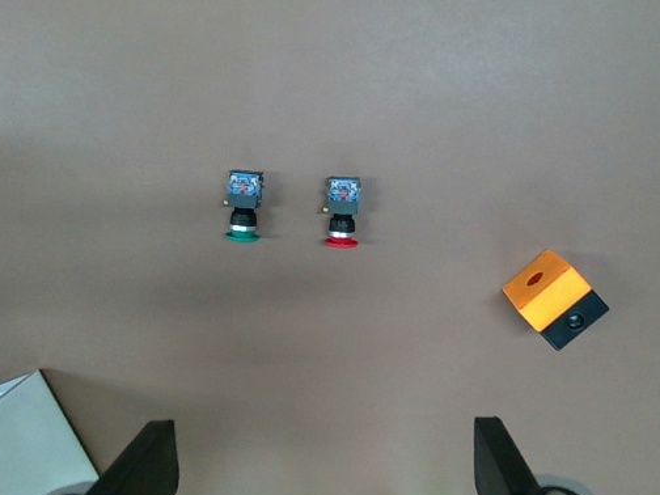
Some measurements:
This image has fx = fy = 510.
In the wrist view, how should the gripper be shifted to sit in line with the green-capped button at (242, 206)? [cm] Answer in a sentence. I'd say 11.3 cm left and 5.4 cm up.
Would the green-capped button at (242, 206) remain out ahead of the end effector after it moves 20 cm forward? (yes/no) yes
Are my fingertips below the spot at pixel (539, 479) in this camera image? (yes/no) No.
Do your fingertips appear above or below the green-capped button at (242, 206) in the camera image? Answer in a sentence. In the camera image, the fingertips are below the green-capped button at (242, 206).
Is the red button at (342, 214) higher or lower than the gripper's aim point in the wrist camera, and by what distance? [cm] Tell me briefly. 4.5 cm up relative to the gripper axis.
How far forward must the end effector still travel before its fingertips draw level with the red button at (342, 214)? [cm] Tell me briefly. 40.8 cm forward.
